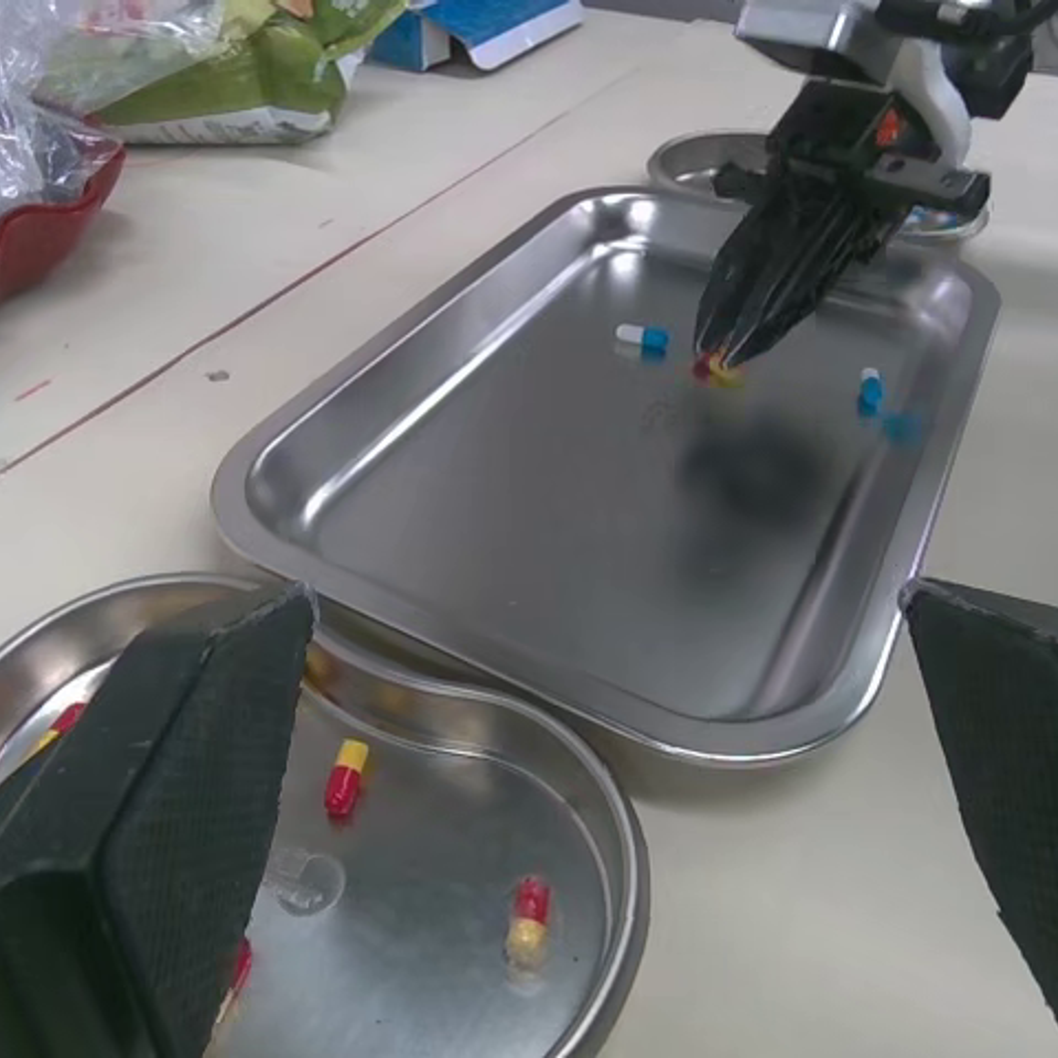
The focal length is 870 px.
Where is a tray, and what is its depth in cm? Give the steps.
Location: (662, 552)
Edge pixels: (352, 357), (924, 543)
Apparent size = √((924 - 352)² + (543 - 357)²) = 601 px
Real size ≈ 20.8 cm
Distance from the camera = focal length · real size / apparent size = 870 · 20.8 / 601 = 30.1 cm
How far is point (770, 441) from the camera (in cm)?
32.7
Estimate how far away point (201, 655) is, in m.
0.073
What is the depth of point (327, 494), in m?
0.298
